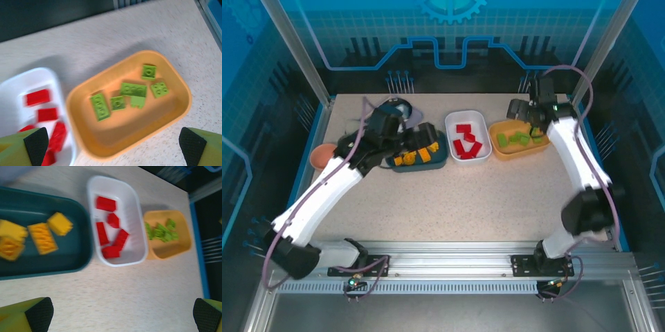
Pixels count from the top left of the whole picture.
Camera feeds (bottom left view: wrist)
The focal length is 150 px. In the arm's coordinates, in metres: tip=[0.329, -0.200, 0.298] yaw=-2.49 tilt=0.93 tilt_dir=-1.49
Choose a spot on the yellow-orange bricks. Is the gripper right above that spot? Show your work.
Yellow-orange bricks: pixel (43, 238)
Spot straight below the gripper: (45, 295)
Offset right in the image ≈ -0.026 m
Offset up in the image ≈ 0.121 m
Image right, in the arm's axes = (cos(yaw), sin(yaw)) = (cos(-2.49), sin(-2.49)) = (-0.795, -0.606)
Image up, in the arm's axes = (-sin(yaw), cos(yaw)) = (0.606, -0.795)
Move = offset right · image right + offset up · image up = -0.026 · (-0.795, -0.606) + 0.121 · (0.606, -0.795) = (0.094, -0.080) m
Target = tip + move = (0.329, -0.200) + (0.094, -0.080) = (0.423, -0.280) m
Distance to move = √(0.094² + (-0.080)²) = 0.123 m
Lined up (within 0.02 m)? 0.123 ≥ 0.02, so no
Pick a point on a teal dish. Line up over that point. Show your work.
Teal dish: pixel (56, 256)
Spot straight below the gripper: (45, 295)
Offset right in the image ≈ 0.011 m
Offset up in the image ≈ 0.090 m
Image right, in the arm's axes = (cos(yaw), sin(yaw)) = (cos(-2.49), sin(-2.49)) = (-0.795, -0.606)
Image up, in the arm's axes = (-sin(yaw), cos(yaw)) = (0.606, -0.795)
Move = offset right · image right + offset up · image up = 0.011 · (-0.795, -0.606) + 0.090 · (0.606, -0.795) = (0.046, -0.078) m
Target = tip + move = (0.329, -0.200) + (0.046, -0.078) = (0.375, -0.278) m
Distance to move = √(0.046² + (-0.078)²) = 0.091 m
Lined up before moving (within 0.02 m)? 0.091 ≥ 0.02, so no
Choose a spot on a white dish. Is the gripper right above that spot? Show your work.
White dish: pixel (138, 218)
Spot straight below the gripper: (45, 295)
Offset right in the image ≈ 0.214 m
Offset up in the image ≈ 0.226 m
Image right, in the arm's axes = (cos(yaw), sin(yaw)) = (cos(-2.49), sin(-2.49)) = (-0.795, -0.606)
Image up, in the arm's axes = (-sin(yaw), cos(yaw)) = (0.606, -0.795)
Move = offset right · image right + offset up · image up = 0.214 · (-0.795, -0.606) + 0.226 · (0.606, -0.795) = (-0.033, -0.309) m
Target = tip + move = (0.329, -0.200) + (-0.033, -0.309) = (0.296, -0.509) m
Distance to move = √((-0.033)² + (-0.309)²) = 0.311 m
Lined up (within 0.02 m)? 0.311 ≥ 0.02, so no
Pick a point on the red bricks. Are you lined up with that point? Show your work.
Red bricks: pixel (105, 203)
Spot straight below the gripper: (45, 295)
Offset right in the image ≈ 0.121 m
Offset up in the image ≈ 0.262 m
Image right, in the arm's axes = (cos(yaw), sin(yaw)) = (cos(-2.49), sin(-2.49)) = (-0.795, -0.606)
Image up, in the arm's axes = (-sin(yaw), cos(yaw)) = (0.606, -0.795)
Move = offset right · image right + offset up · image up = 0.121 · (-0.795, -0.606) + 0.262 · (0.606, -0.795) = (0.063, -0.282) m
Target = tip + move = (0.329, -0.200) + (0.063, -0.282) = (0.392, -0.482) m
Distance to move = √(0.063² + (-0.282)²) = 0.289 m
Lined up (within 0.02 m)? 0.289 ≥ 0.02, so no
